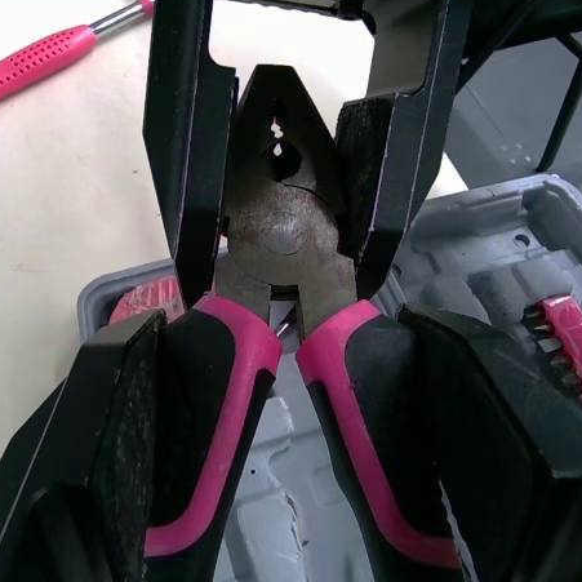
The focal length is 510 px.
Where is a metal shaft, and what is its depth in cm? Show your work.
Location: (118, 17)
Edge pixels: (93, 32), (142, 7)
Apparent size = √((142 − 93)² + (32 − 7)²) = 55 px
Actual size ≈ 3.7 cm
Distance = focal length × actual size ÷ apparent size = 510 × 3.7 ÷ 55 = 34.3 cm
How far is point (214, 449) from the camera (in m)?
0.073
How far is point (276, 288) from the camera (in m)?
0.091
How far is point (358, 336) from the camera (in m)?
0.081
